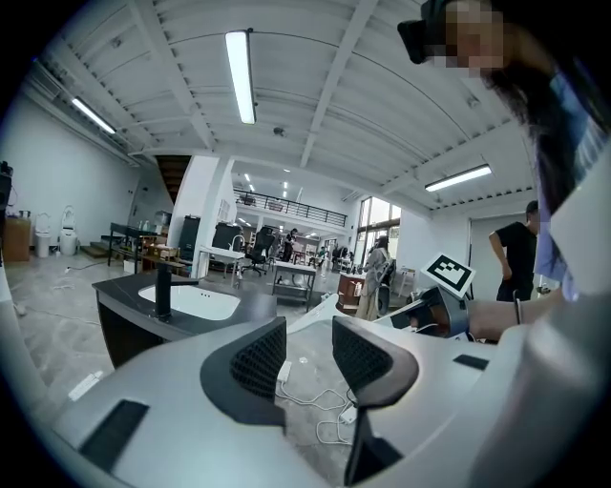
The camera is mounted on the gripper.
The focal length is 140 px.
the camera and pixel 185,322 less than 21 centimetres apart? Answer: no
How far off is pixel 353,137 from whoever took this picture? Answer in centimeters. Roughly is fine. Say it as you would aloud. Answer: one hundred eighty-four centimetres
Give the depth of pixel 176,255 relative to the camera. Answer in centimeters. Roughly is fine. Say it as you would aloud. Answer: two hundred twenty-three centimetres
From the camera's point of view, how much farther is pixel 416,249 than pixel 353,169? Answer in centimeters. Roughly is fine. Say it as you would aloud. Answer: one hundred fifteen centimetres
